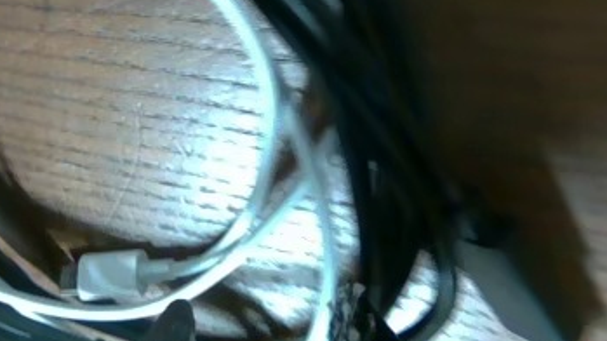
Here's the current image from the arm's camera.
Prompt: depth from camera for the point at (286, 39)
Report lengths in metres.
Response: 0.096 metres

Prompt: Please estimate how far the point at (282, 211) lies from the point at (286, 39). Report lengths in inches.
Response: 1.4 inches

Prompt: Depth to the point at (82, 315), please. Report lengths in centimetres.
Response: 12.7 centimetres

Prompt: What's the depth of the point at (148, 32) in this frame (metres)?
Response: 0.106 metres

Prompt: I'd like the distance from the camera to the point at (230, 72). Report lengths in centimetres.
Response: 10.6 centimetres

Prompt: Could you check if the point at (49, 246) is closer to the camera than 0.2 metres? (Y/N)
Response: Y

